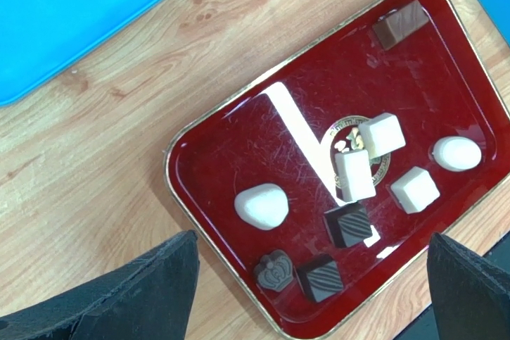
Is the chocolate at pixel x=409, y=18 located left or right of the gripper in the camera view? Right
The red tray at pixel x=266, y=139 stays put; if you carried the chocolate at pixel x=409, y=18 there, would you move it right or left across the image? Left
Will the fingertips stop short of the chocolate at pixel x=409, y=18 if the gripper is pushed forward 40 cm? No
